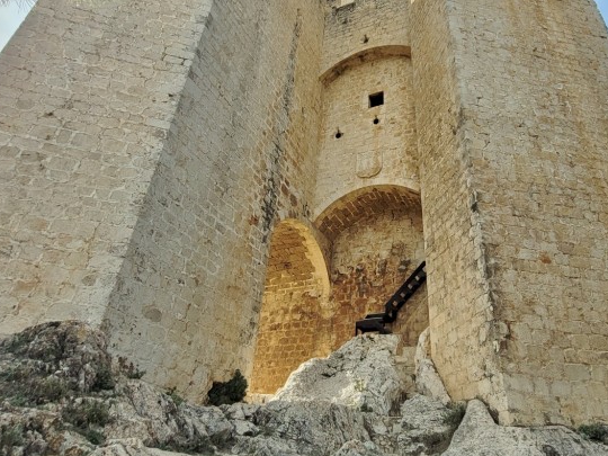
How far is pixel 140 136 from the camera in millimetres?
6520

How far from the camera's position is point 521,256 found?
6.47m

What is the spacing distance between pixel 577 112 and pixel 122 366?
7.59 metres

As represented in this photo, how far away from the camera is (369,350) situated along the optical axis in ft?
24.0

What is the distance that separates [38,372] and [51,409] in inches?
20.6

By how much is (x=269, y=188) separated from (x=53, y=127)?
3651mm

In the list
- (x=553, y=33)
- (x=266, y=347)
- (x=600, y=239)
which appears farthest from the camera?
(x=266, y=347)

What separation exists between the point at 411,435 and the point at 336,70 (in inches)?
348

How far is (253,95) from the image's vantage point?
877cm

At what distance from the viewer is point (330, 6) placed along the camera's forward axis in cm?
1316

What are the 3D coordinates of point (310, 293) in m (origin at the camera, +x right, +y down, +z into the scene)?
(0.19, 1.32, 10.83)

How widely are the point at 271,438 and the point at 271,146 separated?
5.50 meters

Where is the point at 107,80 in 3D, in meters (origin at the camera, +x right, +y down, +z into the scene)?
(-2.57, -1.99, 6.80)

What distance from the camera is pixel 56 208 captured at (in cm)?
597

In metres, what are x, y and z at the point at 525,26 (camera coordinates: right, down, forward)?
(4.24, -3.86, 8.89)

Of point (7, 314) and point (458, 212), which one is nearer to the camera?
point (7, 314)

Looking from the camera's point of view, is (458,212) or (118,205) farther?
(458,212)

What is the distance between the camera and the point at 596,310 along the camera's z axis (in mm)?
6168

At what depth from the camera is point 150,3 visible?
7.51 meters

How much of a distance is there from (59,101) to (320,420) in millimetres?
4971

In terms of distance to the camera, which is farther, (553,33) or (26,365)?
(553,33)

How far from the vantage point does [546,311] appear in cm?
612

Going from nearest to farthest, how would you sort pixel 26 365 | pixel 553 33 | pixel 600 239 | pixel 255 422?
pixel 26 365, pixel 255 422, pixel 600 239, pixel 553 33
